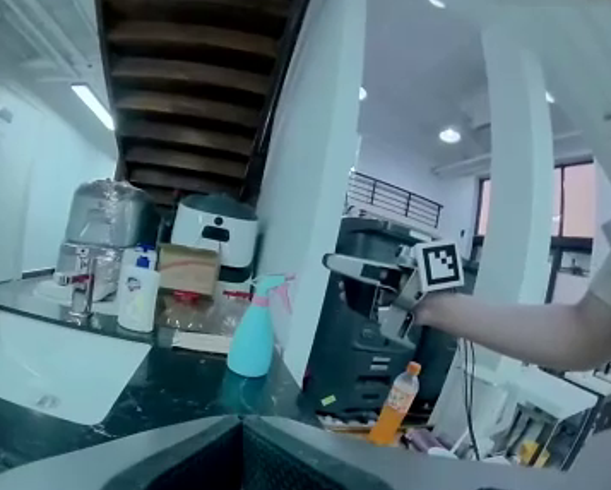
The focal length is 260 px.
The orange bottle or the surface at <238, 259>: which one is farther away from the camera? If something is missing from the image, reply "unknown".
The surface at <238, 259>.

